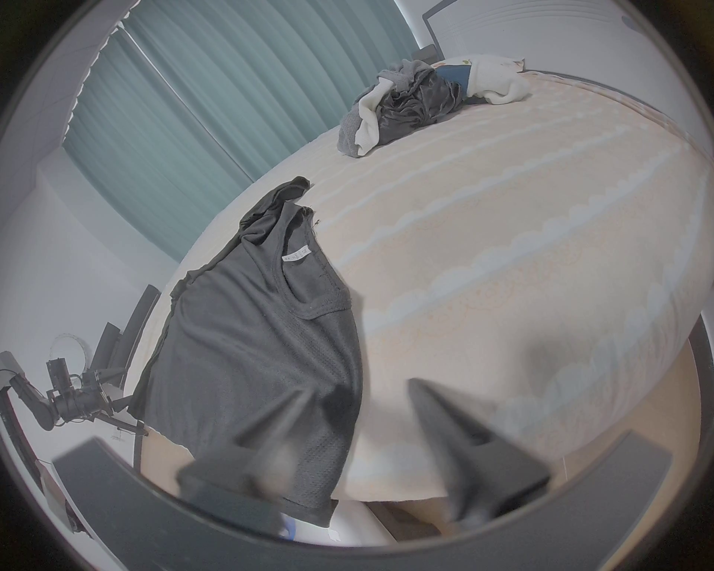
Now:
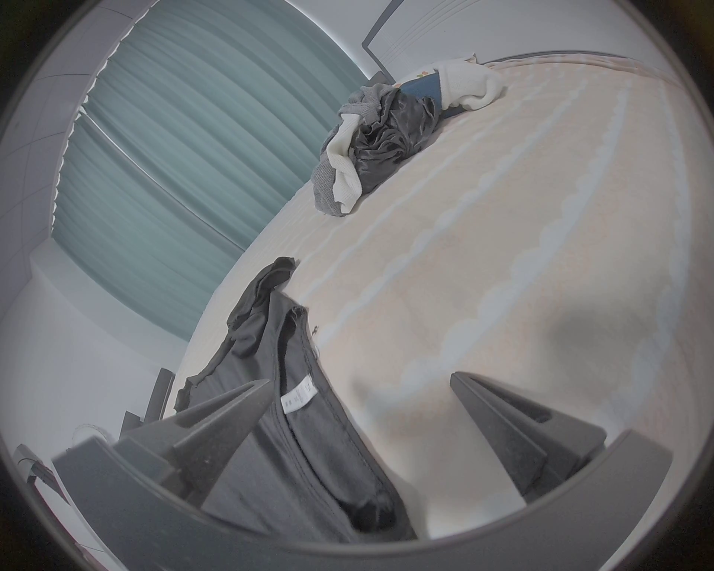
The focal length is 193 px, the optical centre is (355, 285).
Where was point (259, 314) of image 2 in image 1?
[272, 216]
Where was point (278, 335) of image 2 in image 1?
[287, 225]
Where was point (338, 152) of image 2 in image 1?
[368, 106]
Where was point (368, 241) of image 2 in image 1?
[372, 174]
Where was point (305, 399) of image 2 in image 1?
[299, 257]
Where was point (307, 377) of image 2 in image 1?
[304, 246]
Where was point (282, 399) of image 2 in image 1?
[283, 257]
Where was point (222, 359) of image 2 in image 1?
[226, 255]
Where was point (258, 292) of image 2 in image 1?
[274, 200]
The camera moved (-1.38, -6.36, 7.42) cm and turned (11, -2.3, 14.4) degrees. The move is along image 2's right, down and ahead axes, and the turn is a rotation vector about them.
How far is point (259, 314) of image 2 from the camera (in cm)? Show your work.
Same point in image 1: (272, 216)
Lens distortion: too large to triangulate
Depth ≈ 26.0 cm
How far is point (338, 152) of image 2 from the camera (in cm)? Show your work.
Same point in image 1: (368, 106)
Lens distortion: too large to triangulate
Depth ≈ 24.2 cm
